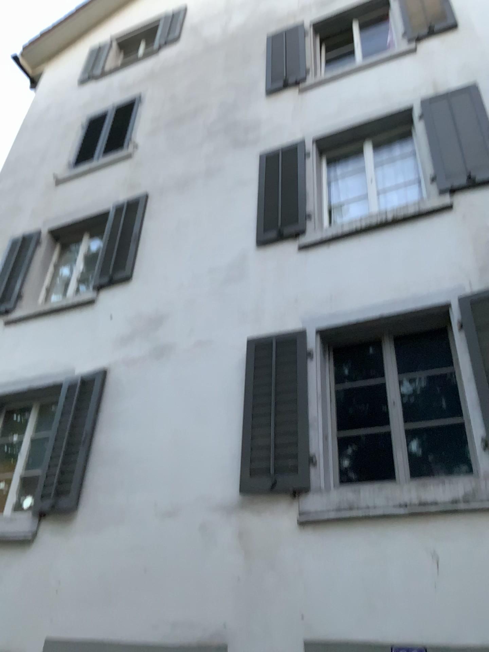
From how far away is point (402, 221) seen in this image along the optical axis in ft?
16.2

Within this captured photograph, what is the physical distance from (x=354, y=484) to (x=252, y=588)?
3.33 feet

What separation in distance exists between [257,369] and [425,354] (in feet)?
4.49

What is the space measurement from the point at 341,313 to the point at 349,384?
0.62 m

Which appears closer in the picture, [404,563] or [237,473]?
[404,563]

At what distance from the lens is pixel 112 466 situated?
16.4 feet

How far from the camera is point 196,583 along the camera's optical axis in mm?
3963

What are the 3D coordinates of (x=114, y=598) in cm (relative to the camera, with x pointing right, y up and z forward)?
(-99, -214, 419)

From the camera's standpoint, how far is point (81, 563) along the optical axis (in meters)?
4.49

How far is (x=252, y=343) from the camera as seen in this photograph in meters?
4.83

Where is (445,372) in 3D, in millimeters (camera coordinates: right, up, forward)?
(1552, -402, 4195)

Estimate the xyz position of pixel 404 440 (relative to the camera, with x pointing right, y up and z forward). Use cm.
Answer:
(119, -90, 404)

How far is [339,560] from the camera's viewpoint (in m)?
3.61

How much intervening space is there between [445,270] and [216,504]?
8.63 ft

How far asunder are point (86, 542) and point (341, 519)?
223 centimetres

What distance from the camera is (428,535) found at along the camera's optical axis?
344 centimetres

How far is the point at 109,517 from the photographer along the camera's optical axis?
4664 millimetres

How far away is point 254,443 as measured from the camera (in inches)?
169

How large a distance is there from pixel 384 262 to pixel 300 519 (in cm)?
229
